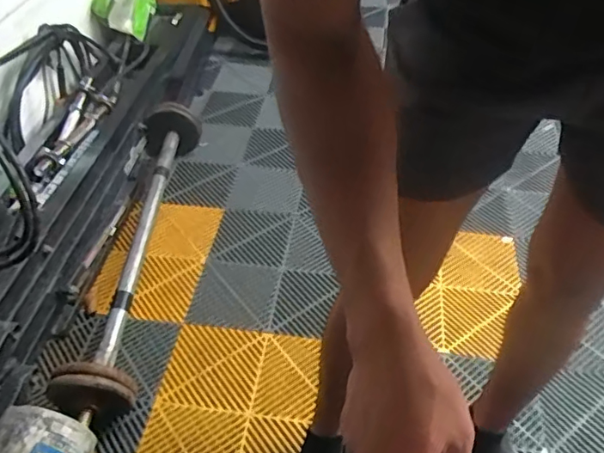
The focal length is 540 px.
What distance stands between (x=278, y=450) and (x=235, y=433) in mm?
98

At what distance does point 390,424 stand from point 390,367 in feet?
0.124

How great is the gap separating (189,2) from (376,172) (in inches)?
71.62

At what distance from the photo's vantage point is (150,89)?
170.1 centimetres

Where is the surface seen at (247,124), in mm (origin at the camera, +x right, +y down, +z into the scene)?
(-180, -342, 1857)

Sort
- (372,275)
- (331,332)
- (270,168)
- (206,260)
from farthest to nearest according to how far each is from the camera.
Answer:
(270,168) > (206,260) > (331,332) > (372,275)

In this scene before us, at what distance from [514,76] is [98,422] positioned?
0.997m

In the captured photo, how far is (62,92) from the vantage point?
5.291 feet

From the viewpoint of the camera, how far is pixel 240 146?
177.2 centimetres

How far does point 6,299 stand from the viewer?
1.086 meters

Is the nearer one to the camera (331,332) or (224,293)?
(331,332)

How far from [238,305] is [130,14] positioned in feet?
3.616

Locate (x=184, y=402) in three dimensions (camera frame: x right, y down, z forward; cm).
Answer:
(-24.3, 36.8, 112.7)

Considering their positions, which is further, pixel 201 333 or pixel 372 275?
pixel 201 333

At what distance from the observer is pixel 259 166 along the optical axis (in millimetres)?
1691

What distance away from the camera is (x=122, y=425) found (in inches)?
43.17

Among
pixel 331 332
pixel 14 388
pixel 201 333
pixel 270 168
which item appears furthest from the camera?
pixel 270 168

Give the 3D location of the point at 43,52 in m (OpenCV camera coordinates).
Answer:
(-0.674, -0.451, 1.469)

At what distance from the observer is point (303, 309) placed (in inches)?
50.75

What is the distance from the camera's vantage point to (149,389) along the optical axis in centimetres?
114.4

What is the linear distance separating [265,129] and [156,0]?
61.7cm

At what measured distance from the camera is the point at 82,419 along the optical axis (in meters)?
0.989

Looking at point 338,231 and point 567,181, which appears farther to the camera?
point 567,181
